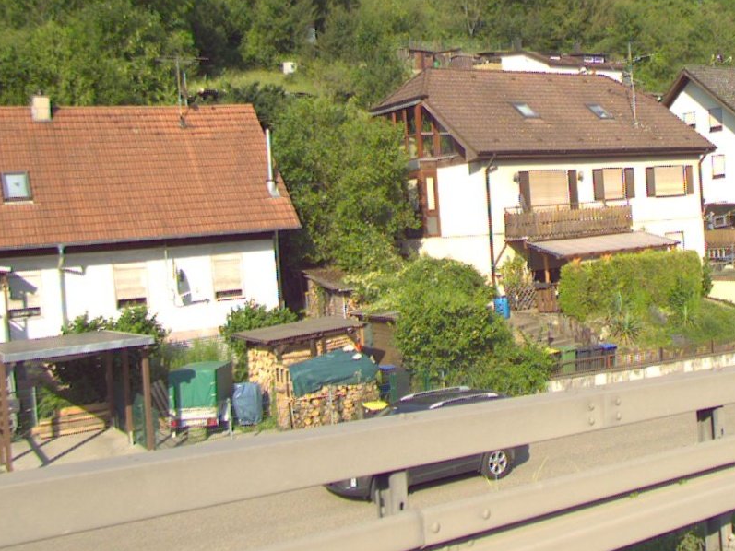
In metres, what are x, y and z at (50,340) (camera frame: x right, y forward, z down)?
(-7.68, 22.90, 1.50)

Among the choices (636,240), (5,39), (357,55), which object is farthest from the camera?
(357,55)

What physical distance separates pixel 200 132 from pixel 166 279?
18.7 ft

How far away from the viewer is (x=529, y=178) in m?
33.6

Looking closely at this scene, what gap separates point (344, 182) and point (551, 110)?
34.6 ft

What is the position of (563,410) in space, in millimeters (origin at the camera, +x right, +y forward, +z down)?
(5375, 24947, 3565)

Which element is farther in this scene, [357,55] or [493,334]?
[357,55]

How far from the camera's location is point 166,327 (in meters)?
28.9

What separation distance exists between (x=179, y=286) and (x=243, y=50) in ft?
168

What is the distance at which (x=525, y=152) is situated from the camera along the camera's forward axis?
33.1 m

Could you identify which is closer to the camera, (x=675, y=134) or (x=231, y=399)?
(x=231, y=399)

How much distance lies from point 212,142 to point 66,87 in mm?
9318

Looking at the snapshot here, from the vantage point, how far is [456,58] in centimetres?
3901

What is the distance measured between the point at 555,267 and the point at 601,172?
4.06m

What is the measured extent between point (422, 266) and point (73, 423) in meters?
10.9

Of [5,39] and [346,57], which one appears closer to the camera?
[5,39]

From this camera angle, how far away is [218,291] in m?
29.9

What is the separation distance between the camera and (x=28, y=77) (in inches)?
1461

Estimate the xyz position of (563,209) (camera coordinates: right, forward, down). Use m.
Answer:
(7.09, 32.54, -2.28)

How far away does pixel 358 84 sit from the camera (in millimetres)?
66235

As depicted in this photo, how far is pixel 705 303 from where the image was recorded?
3302cm

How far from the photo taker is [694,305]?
104ft

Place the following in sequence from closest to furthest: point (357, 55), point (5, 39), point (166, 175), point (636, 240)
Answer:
1. point (166, 175)
2. point (636, 240)
3. point (5, 39)
4. point (357, 55)
